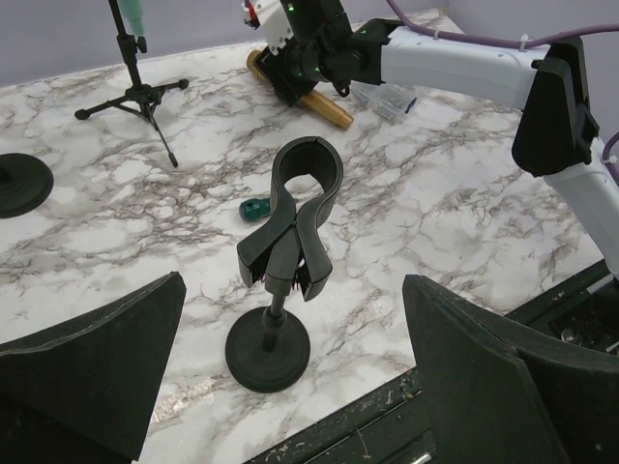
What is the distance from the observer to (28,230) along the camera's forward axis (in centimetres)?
52.6

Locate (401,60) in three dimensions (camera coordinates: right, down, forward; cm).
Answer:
(10.8, -21.3, 45.5)

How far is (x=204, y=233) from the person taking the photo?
56.4 cm

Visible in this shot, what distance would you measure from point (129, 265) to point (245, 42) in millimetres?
542

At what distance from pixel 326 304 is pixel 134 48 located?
45.2 cm

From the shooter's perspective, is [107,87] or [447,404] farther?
[107,87]

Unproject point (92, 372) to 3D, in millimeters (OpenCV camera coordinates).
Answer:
(-50, 31, 86)

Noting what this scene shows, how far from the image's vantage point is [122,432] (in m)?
0.10

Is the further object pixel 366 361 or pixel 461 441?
pixel 366 361

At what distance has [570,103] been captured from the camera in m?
0.38

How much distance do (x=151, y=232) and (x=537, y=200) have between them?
671 mm

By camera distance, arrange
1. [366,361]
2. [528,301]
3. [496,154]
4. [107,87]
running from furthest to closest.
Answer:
1. [496,154]
2. [107,87]
3. [528,301]
4. [366,361]

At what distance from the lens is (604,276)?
0.63m

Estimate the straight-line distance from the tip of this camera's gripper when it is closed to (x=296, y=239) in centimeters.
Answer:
6.7

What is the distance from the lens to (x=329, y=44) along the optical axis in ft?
1.63

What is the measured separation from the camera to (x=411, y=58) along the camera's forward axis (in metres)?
0.45

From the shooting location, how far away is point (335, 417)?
0.47 meters

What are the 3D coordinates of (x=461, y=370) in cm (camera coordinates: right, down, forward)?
(3.8, 3.4, 9.4)

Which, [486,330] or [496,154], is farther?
[496,154]

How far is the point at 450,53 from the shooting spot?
0.42 meters

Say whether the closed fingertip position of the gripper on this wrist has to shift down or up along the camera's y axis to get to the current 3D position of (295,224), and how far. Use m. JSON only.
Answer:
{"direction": "up", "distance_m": 0.025}

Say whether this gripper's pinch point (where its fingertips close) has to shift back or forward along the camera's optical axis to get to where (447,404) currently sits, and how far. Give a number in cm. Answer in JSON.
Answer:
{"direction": "back", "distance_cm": 4.5}

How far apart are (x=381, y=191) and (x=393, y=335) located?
0.812 ft

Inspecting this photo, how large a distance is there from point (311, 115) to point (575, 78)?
42.6cm

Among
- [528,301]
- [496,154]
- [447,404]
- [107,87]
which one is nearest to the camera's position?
[447,404]

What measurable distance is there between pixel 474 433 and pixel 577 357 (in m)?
0.03

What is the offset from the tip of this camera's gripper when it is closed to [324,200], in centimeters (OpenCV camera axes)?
(1.4, -4.0, 7.2)
